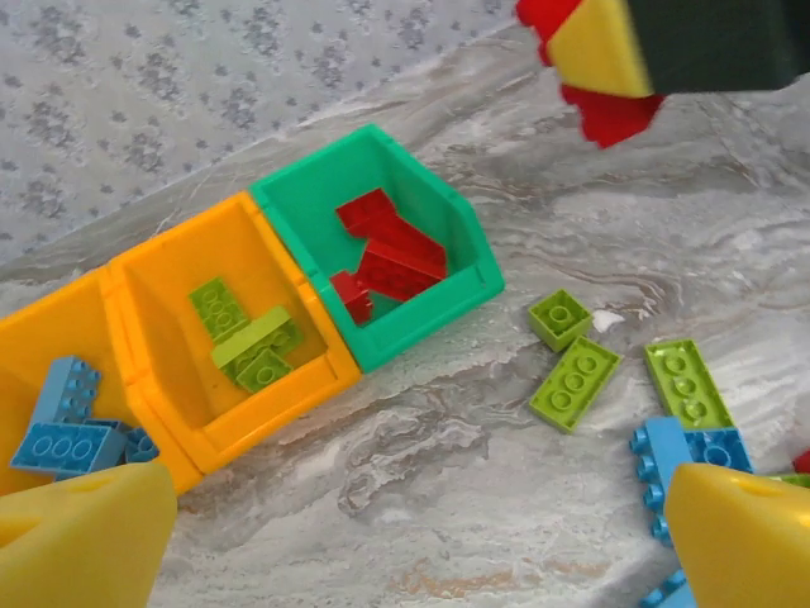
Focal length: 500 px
How wide do my fingers need to spread to hold the lime green brick at column 561, row 319? In meters, please. Roughly is fine. Digits only.
0.04
What is the distance between the camera and the blue brick at column 55, row 449? In meters, please. Roughly is fine. Digits only.
0.32
What's the camera's distance to the red lego at column 392, row 271? In meters, please. Roughly is fine. Digits only.
0.37
